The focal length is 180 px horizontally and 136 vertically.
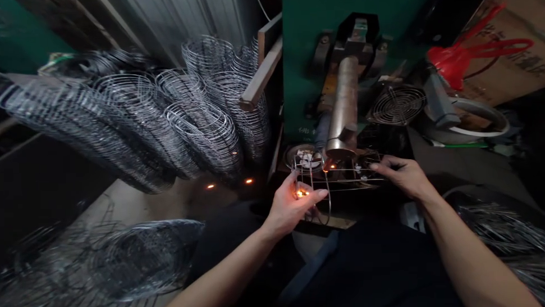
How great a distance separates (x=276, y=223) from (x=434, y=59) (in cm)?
62.6

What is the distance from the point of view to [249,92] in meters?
0.36

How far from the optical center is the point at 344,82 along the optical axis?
0.29 metres

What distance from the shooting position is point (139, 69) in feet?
3.85

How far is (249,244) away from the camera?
1.003 ft

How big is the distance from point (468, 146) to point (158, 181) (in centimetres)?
156.0

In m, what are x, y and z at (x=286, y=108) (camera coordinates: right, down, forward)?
(0.058, -0.232, 0.665)

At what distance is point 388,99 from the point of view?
0.43m

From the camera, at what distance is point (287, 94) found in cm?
59.4

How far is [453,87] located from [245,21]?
1022 mm

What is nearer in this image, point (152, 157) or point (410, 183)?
point (410, 183)

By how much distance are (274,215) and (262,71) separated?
0.39 metres

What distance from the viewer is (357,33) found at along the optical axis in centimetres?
28.9

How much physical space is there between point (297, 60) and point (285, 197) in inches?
18.32

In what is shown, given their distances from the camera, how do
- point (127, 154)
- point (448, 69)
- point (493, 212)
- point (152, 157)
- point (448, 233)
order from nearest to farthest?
1. point (448, 233)
2. point (448, 69)
3. point (493, 212)
4. point (127, 154)
5. point (152, 157)

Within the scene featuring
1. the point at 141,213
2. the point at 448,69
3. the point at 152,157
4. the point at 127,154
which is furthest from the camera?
the point at 141,213

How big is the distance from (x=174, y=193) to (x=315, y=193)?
1007mm

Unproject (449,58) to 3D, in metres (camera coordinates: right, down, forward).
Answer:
(0.460, -0.323, 0.371)

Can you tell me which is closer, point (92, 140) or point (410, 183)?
point (410, 183)

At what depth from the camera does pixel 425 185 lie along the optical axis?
11.48 inches

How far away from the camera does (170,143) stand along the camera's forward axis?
30.16 inches

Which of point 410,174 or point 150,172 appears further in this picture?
point 150,172

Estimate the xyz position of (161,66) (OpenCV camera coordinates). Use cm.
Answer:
(-77.6, -81.9, 129.3)
